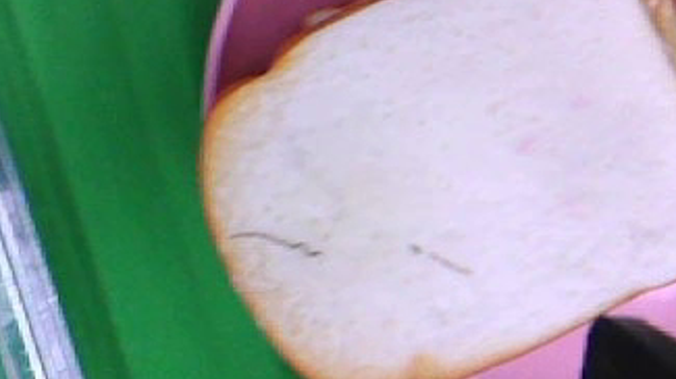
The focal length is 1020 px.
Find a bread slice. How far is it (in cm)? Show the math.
Pixel: (475, 161)
Edges: (236, 287), (665, 58)
Size in pixels = √((665 - 236)² + (287 - 58)²) = 486 px
Real size ≈ 13.3 cm
Depth = focal length · real size / size in pixels = 1020 · 13.3 / 486 = 27.9 cm
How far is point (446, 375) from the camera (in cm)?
29.1
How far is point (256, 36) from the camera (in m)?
0.31
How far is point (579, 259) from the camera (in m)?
0.29
